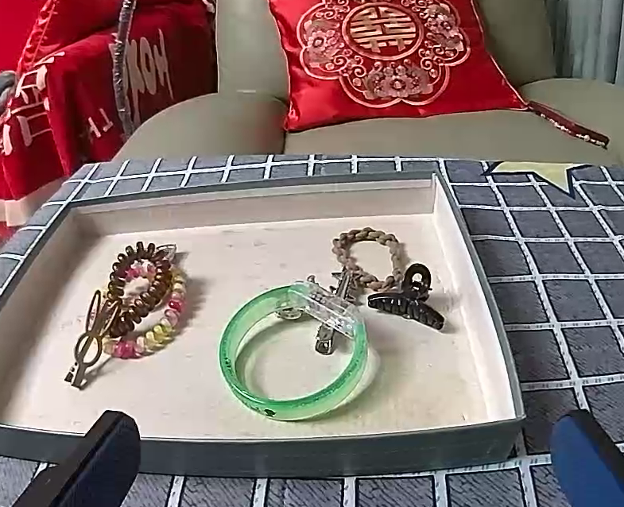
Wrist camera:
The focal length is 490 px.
Q1. What's the camera's distance to pixel <38, 334>?
A: 28 cm B: 14 cm C: 118 cm D: 58 cm
A1. A

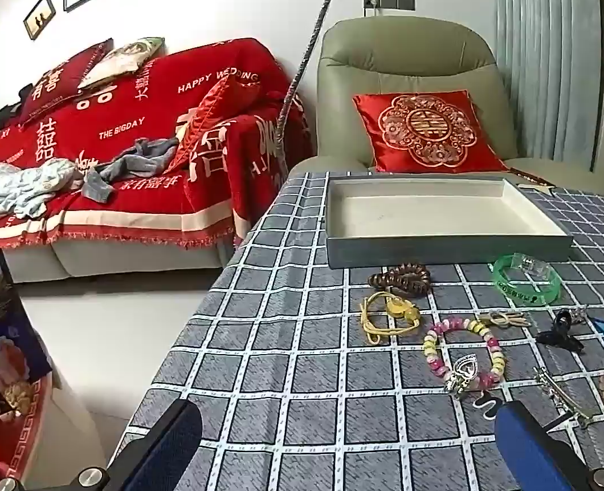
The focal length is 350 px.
Q2. What's the camera's distance to pixel <505, 444>?
A: 8 cm B: 17 cm
A2. A

